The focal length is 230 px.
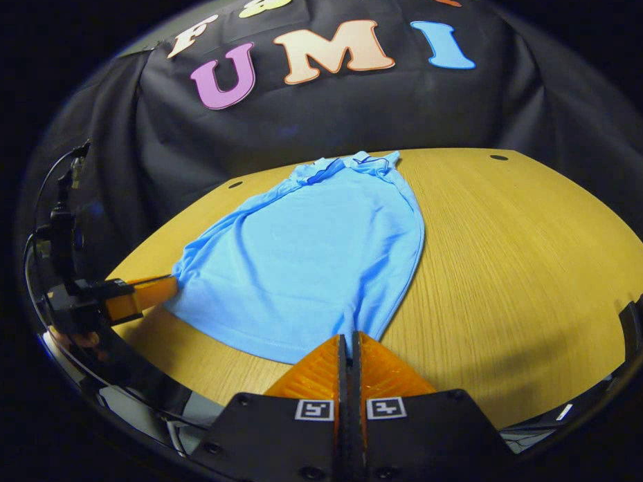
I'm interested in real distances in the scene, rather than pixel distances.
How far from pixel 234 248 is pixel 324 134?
1.819 feet

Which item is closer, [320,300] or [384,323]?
[384,323]

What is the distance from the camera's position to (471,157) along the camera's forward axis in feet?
1.503

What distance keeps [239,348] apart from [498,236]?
303mm

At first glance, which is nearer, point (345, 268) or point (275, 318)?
point (275, 318)

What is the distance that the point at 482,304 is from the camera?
0.138 m

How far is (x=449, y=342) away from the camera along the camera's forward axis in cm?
12.3

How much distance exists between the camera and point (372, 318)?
0.537 ft

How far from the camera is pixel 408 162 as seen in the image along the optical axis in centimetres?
49.0

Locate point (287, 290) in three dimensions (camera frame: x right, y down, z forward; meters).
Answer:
(-0.035, 0.056, 0.218)

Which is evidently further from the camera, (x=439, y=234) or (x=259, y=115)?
(x=259, y=115)

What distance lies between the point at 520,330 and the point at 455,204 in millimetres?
227

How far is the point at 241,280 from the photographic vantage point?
244mm

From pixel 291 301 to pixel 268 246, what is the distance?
0.118m

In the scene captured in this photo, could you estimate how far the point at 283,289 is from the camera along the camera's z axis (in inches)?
8.68

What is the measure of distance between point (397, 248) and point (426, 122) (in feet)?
1.990

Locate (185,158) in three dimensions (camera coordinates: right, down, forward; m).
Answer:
(-0.573, -0.384, 0.732)

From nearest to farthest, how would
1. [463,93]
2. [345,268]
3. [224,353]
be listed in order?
[224,353] → [345,268] → [463,93]

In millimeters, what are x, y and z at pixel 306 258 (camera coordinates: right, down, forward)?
(-18, 24, 255)

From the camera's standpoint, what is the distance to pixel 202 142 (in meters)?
0.709

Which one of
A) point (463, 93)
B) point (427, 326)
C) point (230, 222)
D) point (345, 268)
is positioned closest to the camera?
point (427, 326)

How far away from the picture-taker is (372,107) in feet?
1.862

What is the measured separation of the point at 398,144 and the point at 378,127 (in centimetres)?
9.3
